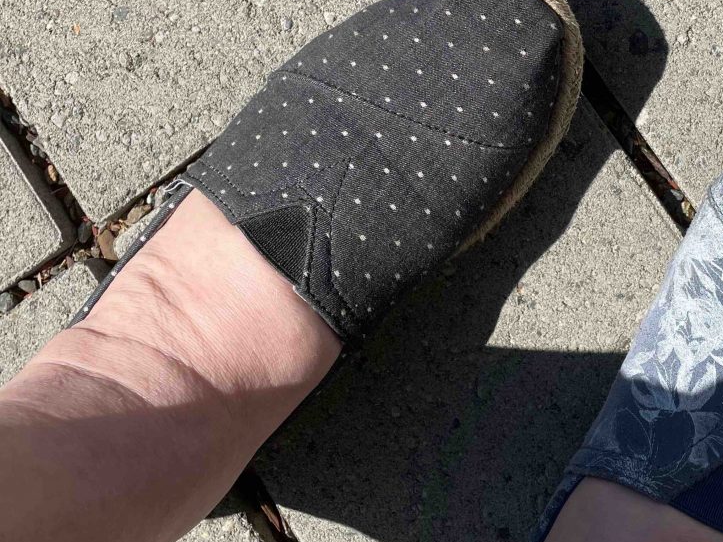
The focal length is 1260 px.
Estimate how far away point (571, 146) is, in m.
0.49
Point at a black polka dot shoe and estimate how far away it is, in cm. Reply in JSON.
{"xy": [395, 135], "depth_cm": 46.0}
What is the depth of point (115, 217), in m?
0.50
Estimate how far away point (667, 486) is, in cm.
43.7
